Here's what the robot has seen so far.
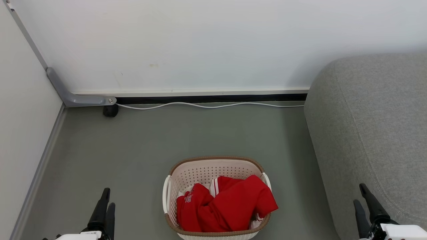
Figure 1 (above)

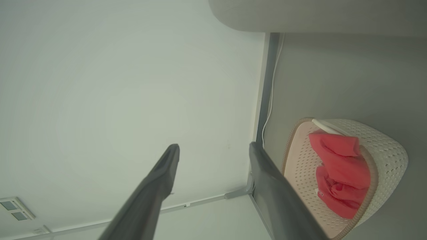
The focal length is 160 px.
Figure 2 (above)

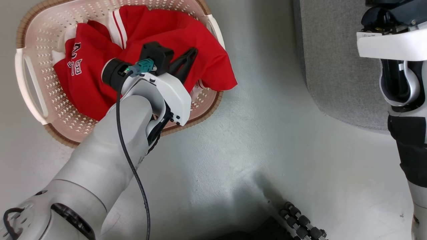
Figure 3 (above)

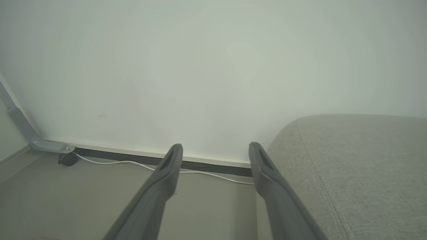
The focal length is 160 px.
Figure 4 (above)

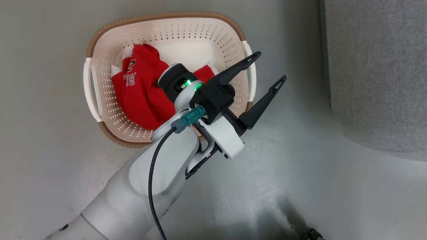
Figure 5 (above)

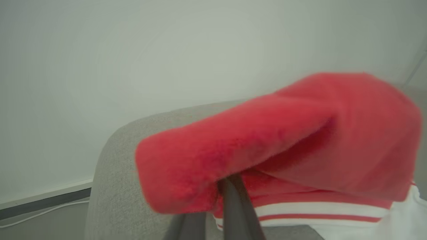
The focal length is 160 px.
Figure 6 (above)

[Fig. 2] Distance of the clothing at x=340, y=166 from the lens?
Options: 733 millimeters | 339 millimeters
339 millimeters

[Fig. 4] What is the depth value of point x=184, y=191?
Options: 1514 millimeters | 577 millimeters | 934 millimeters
577 millimeters

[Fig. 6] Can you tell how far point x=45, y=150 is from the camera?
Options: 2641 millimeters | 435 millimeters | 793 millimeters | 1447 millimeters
435 millimeters

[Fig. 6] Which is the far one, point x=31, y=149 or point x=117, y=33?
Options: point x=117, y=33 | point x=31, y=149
point x=31, y=149

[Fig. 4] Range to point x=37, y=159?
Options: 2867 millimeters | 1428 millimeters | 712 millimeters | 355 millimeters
712 millimeters

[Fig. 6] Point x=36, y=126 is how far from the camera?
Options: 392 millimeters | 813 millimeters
392 millimeters

